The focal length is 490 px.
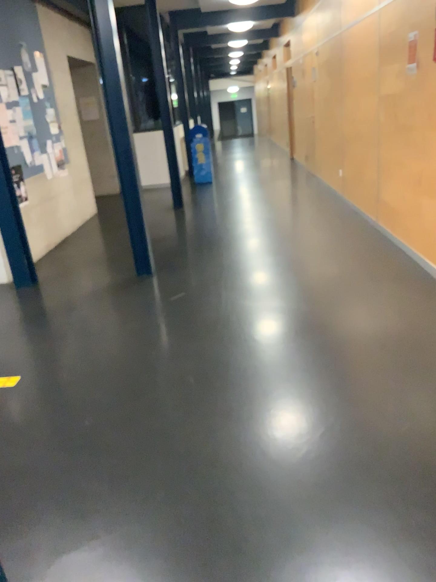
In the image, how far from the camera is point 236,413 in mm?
2342

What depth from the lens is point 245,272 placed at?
4.23 metres

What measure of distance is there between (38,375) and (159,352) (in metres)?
0.73

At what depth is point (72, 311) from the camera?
3832mm

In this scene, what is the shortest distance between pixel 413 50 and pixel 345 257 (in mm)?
1715

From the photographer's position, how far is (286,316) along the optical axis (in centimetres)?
334

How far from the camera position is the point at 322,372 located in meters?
2.61

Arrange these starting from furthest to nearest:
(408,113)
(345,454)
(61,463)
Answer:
1. (408,113)
2. (61,463)
3. (345,454)

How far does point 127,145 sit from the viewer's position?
4137 millimetres

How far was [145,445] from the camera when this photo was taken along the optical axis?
7.16ft

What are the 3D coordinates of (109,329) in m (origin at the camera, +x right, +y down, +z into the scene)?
(-0.76, 0.32, 3.43)

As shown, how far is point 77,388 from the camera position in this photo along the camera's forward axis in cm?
272

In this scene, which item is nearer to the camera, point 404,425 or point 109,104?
point 404,425

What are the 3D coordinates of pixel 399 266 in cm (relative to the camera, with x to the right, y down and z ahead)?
(151, -15, 403)

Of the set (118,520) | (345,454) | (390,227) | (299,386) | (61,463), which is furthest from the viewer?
(390,227)

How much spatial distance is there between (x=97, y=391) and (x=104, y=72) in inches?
104

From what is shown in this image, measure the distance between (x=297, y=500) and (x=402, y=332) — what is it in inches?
58.3

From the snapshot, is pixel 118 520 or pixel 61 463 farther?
pixel 61 463

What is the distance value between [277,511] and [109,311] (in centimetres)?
233

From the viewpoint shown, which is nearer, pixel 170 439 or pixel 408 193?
pixel 170 439

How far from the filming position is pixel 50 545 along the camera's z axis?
1730 mm

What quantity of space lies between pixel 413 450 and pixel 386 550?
521 mm

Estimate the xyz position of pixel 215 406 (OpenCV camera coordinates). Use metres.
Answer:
(-0.01, 0.60, 2.41)
